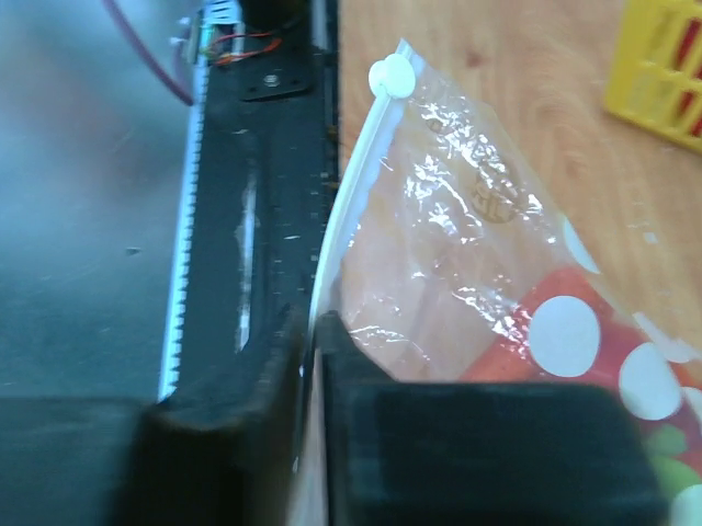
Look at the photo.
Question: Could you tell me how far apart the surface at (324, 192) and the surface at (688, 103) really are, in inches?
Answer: 9.7 inches

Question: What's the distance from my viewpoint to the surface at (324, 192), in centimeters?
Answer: 38.0 centimeters

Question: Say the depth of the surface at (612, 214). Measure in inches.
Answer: 13.0 inches

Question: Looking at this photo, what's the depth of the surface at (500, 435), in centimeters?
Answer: 3.2 centimeters

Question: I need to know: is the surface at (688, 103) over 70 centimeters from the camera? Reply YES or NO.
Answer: NO

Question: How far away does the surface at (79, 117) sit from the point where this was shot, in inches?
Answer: 18.3 inches

